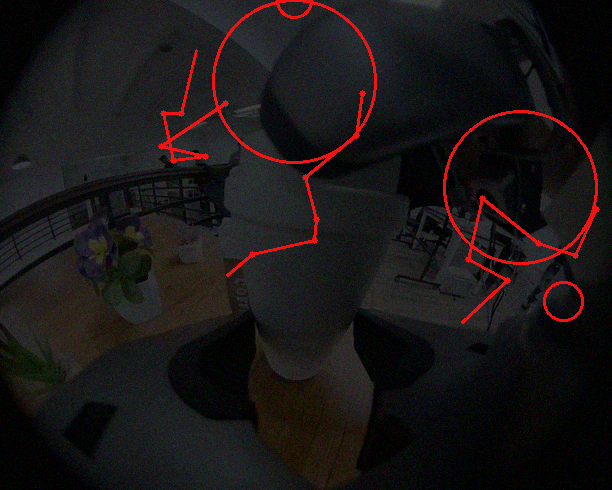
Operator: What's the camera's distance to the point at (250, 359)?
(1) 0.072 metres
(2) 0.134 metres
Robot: 1
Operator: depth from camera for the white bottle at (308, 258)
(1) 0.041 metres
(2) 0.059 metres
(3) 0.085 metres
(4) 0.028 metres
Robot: 1
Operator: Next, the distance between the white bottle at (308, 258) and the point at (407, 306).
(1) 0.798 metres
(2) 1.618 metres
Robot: 2
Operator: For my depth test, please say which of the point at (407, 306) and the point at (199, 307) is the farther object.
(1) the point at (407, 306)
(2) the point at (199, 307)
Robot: 1
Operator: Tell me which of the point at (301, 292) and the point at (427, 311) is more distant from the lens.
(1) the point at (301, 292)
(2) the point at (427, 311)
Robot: 2
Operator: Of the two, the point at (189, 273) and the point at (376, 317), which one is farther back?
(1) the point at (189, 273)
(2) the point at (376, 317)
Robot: 1
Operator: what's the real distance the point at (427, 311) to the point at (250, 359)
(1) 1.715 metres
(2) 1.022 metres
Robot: 1
